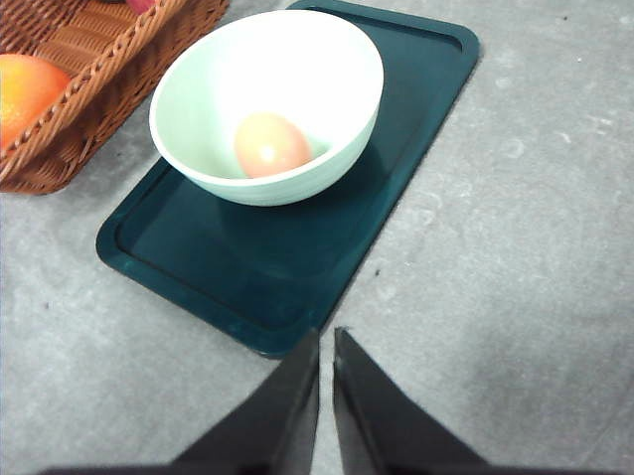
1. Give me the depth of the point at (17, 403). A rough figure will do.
about 25 cm
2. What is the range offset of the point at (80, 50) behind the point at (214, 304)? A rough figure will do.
about 14 cm
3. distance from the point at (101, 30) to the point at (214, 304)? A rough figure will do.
about 30 cm
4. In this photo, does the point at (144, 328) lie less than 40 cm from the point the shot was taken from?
yes
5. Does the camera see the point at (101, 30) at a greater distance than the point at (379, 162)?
yes
